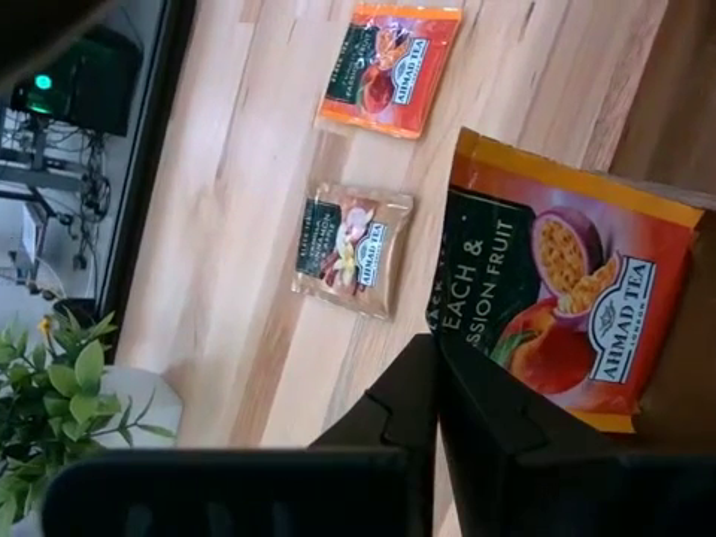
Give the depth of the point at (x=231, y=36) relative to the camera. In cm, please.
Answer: About 36.5 cm.
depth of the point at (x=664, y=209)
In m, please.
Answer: Looks like 0.129 m.
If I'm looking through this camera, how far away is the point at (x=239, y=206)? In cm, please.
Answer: Around 34.5 cm.
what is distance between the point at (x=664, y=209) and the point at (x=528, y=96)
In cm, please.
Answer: About 9.1 cm, straight-line.
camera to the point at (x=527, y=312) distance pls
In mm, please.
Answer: The camera is 117 mm from the point at (x=527, y=312).
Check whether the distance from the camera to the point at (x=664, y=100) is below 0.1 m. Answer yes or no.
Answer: no
